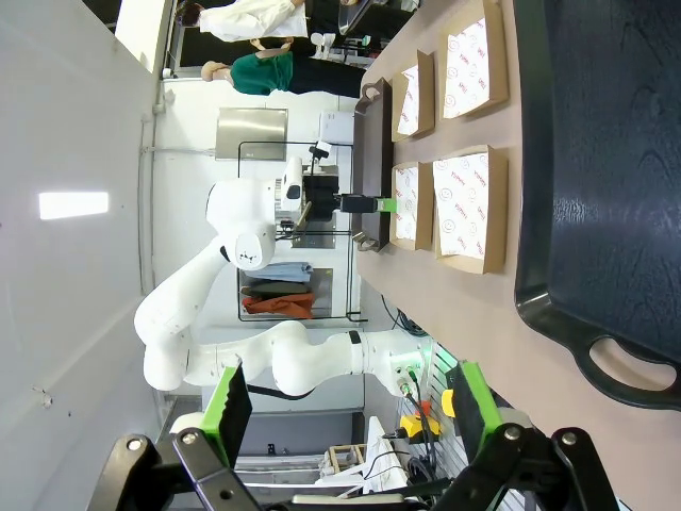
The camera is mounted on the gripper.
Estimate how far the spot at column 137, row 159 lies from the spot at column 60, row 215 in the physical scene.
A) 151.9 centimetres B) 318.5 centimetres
A

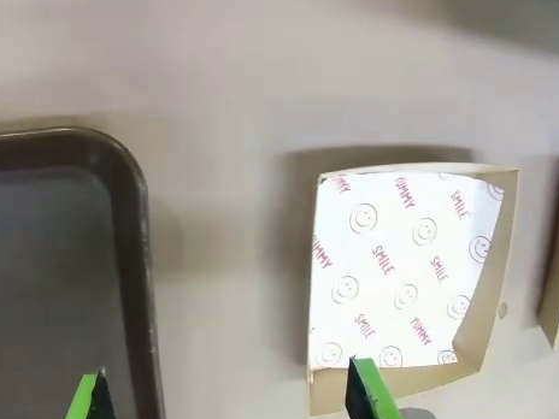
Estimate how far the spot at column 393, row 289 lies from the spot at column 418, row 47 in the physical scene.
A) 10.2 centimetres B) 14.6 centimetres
B

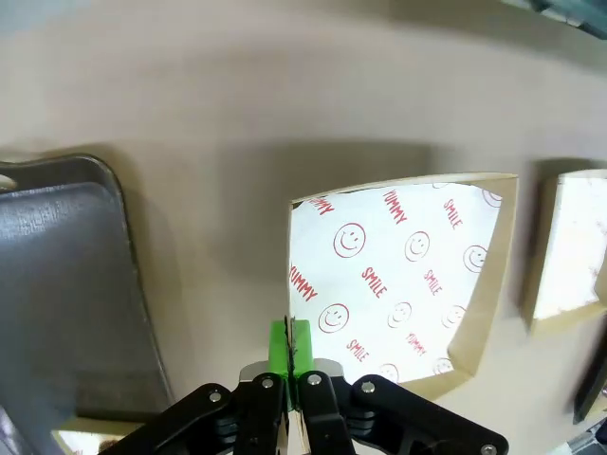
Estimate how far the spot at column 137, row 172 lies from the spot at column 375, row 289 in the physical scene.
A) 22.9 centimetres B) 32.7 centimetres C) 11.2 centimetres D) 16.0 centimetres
D

